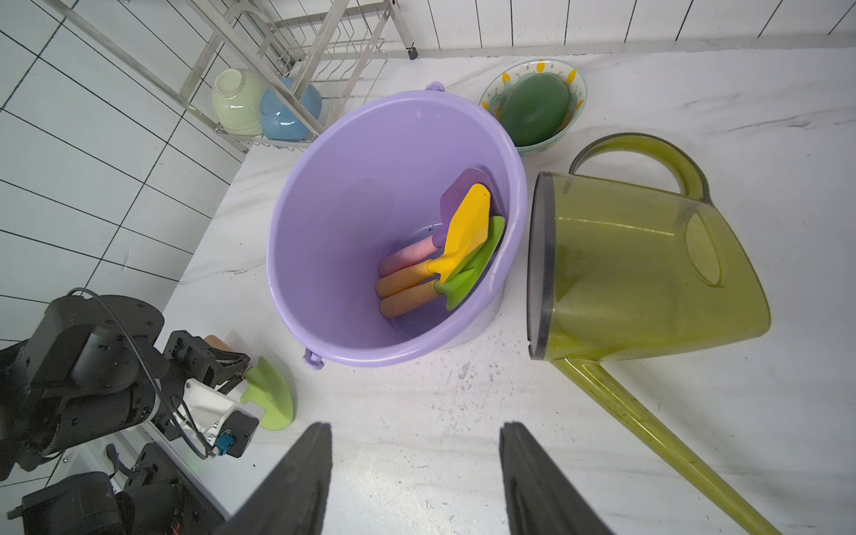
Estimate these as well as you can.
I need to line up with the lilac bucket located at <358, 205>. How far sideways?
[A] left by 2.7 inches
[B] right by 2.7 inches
A
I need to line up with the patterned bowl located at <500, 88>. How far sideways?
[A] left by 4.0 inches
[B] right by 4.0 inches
B
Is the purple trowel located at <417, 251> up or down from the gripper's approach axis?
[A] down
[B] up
A
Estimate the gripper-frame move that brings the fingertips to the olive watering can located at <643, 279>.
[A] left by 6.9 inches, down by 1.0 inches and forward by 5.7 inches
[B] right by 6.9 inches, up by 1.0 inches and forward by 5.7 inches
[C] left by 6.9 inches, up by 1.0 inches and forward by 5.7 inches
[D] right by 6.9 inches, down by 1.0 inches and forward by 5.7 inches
D
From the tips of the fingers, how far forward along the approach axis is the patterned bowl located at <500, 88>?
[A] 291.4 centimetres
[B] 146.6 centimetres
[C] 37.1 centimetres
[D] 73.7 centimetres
C
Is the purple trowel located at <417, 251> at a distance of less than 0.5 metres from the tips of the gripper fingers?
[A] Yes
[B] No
A
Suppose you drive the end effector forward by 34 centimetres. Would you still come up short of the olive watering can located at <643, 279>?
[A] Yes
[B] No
B
